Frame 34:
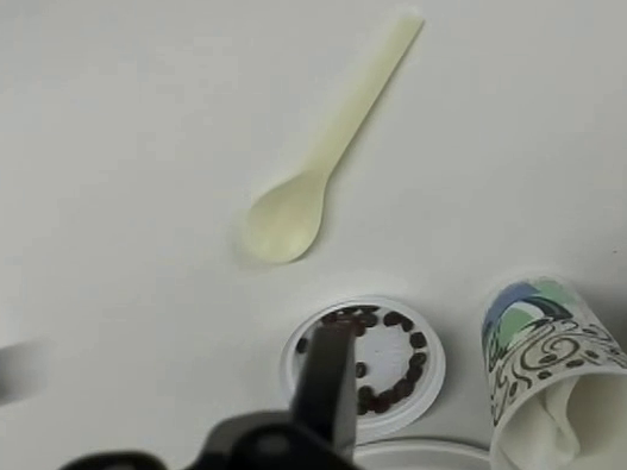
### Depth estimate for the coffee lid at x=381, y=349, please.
491 mm

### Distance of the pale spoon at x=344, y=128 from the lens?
429 mm

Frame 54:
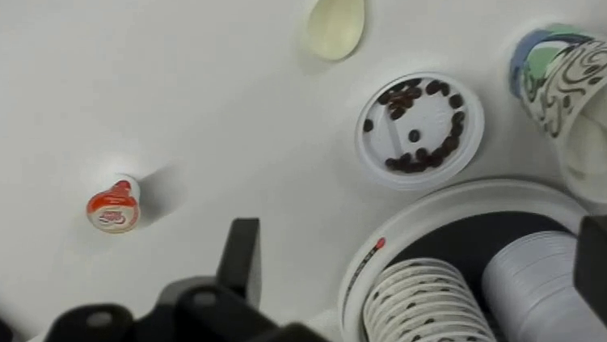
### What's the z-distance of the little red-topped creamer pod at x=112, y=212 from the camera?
393 mm

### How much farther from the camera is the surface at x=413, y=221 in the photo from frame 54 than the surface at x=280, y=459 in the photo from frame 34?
328 mm

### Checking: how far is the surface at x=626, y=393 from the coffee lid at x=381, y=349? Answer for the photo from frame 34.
146 mm

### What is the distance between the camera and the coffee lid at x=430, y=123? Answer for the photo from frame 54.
422 mm

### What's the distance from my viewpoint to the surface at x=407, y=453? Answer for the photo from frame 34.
510 mm

